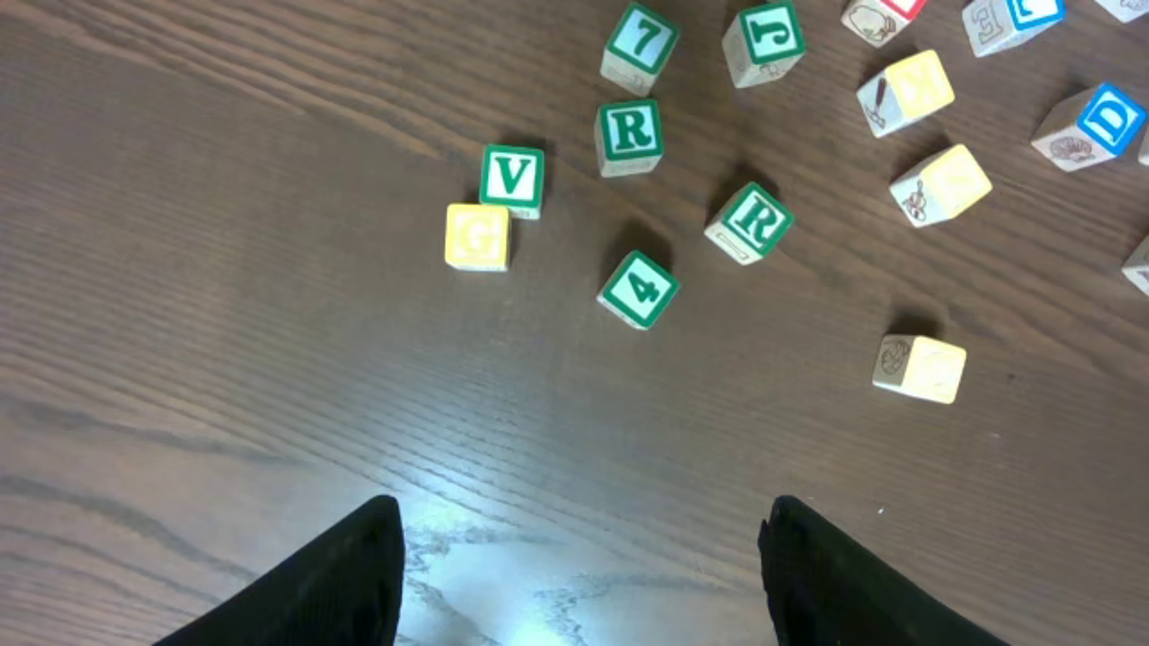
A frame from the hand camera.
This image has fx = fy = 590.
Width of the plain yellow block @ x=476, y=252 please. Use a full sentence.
The true width of the plain yellow block @ x=476, y=252 is 3.1 cm.
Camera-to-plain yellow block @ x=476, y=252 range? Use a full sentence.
The distance from the camera to the plain yellow block @ x=476, y=252 is 29.1 cm.
